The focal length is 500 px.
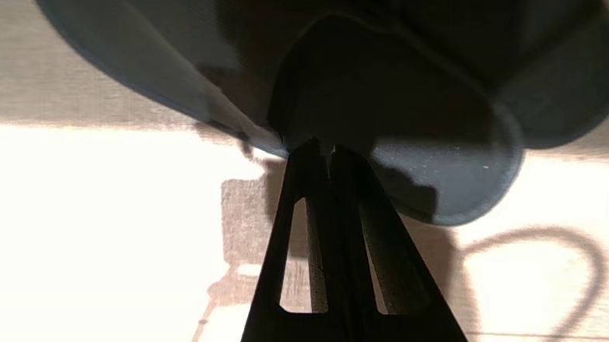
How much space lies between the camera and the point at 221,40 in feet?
0.863

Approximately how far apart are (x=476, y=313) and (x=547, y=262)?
0.055m

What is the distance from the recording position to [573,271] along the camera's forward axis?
0.324 metres

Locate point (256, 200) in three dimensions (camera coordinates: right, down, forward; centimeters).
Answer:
(-2.9, 1.8, 30.2)

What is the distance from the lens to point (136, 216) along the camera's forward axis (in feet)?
0.990

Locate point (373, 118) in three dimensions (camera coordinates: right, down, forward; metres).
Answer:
(0.038, -0.028, 0.276)

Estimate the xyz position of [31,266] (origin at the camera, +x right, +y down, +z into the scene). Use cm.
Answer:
(-17.1, 6.0, 30.9)

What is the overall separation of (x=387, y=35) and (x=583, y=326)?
0.235 m

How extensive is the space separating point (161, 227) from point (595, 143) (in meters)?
0.263

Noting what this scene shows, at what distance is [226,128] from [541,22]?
18.2cm

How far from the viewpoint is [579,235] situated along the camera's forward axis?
31.7 centimetres

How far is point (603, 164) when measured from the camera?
0.998ft

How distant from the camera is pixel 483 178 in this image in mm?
300

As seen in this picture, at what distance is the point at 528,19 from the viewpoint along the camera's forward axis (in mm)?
275

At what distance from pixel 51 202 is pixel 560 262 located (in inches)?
12.53

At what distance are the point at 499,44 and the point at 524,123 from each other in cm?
4.8

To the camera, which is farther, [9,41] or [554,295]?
[554,295]

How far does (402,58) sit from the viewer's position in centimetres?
27.5

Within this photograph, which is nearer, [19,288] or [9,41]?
[9,41]

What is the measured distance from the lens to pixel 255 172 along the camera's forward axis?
29.7 centimetres
